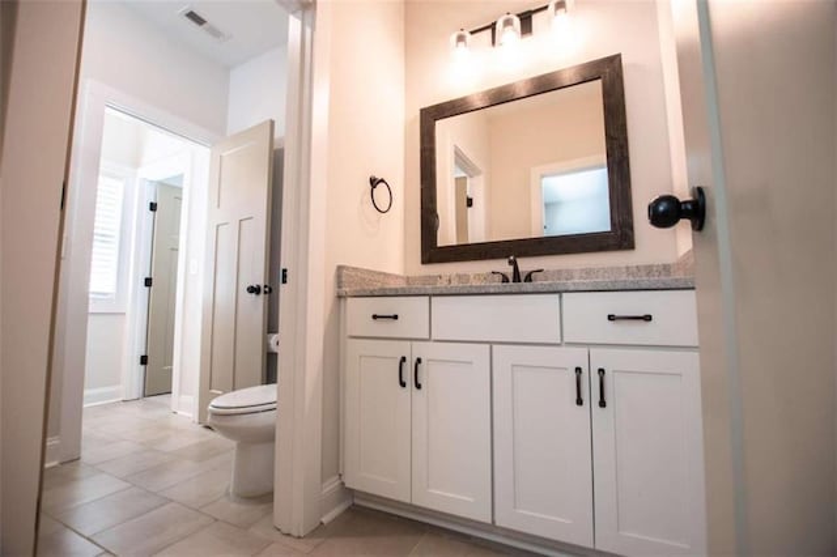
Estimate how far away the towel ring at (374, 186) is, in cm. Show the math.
Edge pixels: (380, 177), (382, 214)
Actual span ≈ 19.0 cm
Apparent span = √((382 - 380)² + (214 - 177)²) = 37 px
Focal length ≈ 370 px
Depth = focal length × actual span / apparent span = 370 × 19.0 / 37 = 190.0 cm
